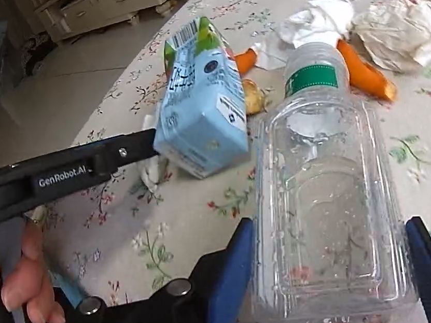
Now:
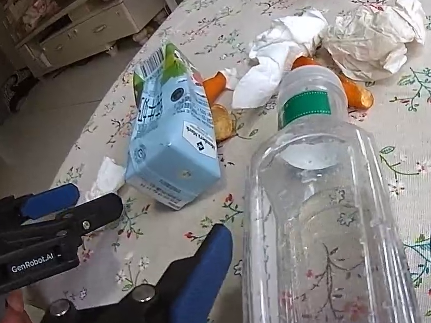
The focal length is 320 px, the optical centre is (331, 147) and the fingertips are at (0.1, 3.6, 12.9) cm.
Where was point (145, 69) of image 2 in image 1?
[177, 40]
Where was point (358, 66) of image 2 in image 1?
[389, 55]
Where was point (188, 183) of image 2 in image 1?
[215, 153]
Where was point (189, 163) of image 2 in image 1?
[218, 134]
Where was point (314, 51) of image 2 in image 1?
[348, 36]
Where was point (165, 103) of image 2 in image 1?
[198, 74]
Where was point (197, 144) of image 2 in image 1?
[229, 116]
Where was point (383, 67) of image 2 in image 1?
[412, 58]
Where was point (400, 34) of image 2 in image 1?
out of view
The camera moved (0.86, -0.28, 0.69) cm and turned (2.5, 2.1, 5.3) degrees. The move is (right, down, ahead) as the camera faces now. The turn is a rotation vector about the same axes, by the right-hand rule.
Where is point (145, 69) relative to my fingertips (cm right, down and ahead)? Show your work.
In image 1: (177, 40)
Lens distortion: too large to triangulate
Depth ≈ 21.5 cm
Right of the camera ≈ -14.6 cm
Down from the camera ≈ -6.1 cm
From the fingertips = (right, down, depth) − fingertips = (-14.6, -6.1, 21.5) − (0.1, 3.6, 12.9) = (-14.7, -9.7, 8.6) cm
Is that point where the fingertips would close? no
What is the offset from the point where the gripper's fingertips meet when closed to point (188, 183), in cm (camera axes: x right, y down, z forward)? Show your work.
In image 1: (215, 153)
Lens distortion: too large to triangulate
Depth ≈ 16.8 cm
Right of the camera ≈ -8.1 cm
Down from the camera ≈ 2.0 cm
From the fingertips = (right, down, depth) − fingertips = (-8.1, 2.0, 16.8) − (0.1, 3.6, 12.9) = (-8.2, -1.6, 3.9) cm
Is that point where the fingertips would close? no
